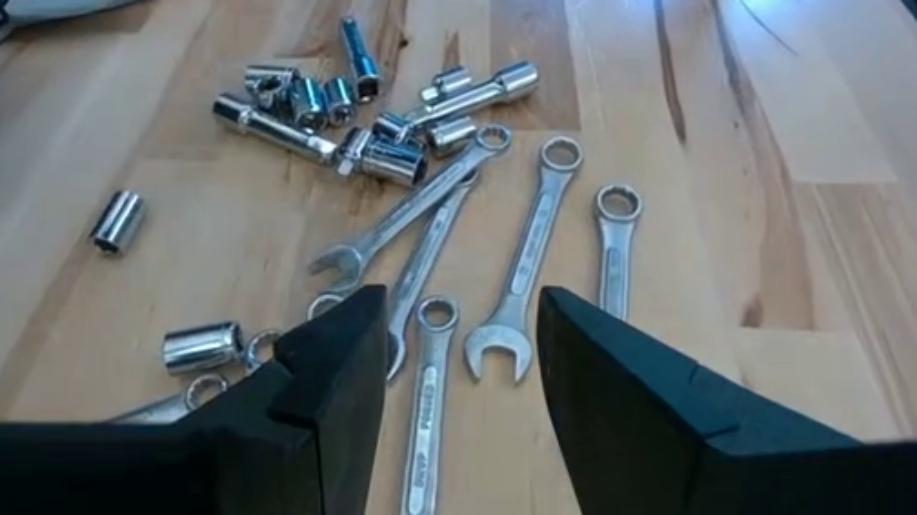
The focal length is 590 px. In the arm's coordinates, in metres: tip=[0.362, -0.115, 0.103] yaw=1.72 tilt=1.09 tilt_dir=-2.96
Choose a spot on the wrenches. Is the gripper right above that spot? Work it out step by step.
Wrenches: at (534, 255)
Spot straight below the gripper: (445, 498)
Gap right in the picture ≈ 0.041 m
Gap up in the picture ≈ 0.091 m
Picture right, in the arm's axes = (cos(yaw), sin(yaw)) = (cos(1.72), sin(1.72)) = (-0.149, 0.989)
Picture up, in the arm's axes = (-sin(yaw), cos(yaw)) = (-0.989, -0.149)
Move = gap right × picture right + gap up × picture up = 0.041 × (-0.149, 0.989) + 0.091 × (-0.989, -0.149) = (-0.096, 0.027) m
New position = tip + move = (0.362, -0.115) + (-0.096, 0.027) = (0.266, -0.088) m
Length of the move = √((-0.096)² + 0.027²) = 0.100 m
Lined up (within 0.02 m)? 0.100 ≥ 0.02, so no
